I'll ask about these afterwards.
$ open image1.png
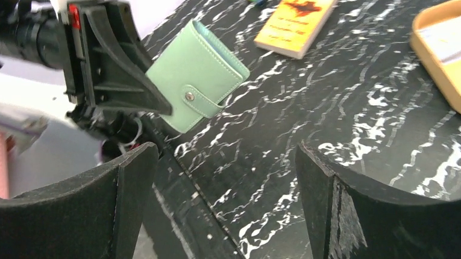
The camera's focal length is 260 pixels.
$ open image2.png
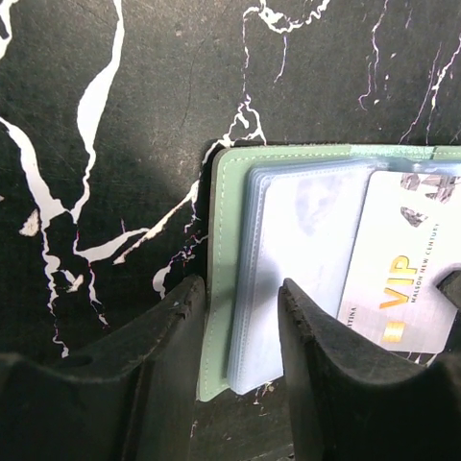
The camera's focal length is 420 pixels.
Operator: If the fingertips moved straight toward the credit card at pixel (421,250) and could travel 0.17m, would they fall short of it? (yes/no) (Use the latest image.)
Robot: no
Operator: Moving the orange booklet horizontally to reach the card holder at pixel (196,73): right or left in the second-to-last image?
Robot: left
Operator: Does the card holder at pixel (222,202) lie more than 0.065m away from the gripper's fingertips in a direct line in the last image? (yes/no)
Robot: no
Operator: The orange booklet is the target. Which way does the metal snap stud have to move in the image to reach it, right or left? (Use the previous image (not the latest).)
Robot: right
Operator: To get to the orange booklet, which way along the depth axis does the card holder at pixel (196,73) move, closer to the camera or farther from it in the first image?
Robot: farther
